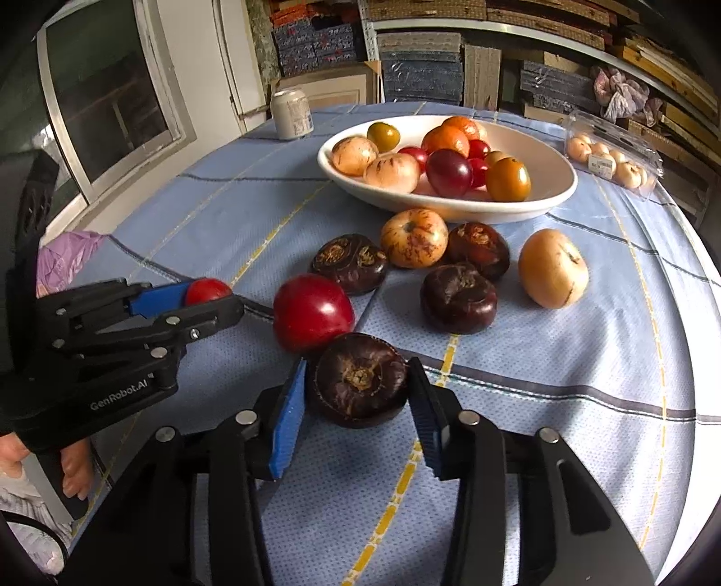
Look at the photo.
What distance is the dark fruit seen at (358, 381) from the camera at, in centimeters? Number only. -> 10.9
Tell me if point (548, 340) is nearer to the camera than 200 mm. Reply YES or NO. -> YES
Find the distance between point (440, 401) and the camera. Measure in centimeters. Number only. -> 8.6
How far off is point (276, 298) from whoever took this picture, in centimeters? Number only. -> 13.1
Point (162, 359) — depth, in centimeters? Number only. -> 8.3
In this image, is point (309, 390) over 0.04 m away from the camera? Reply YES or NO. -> YES
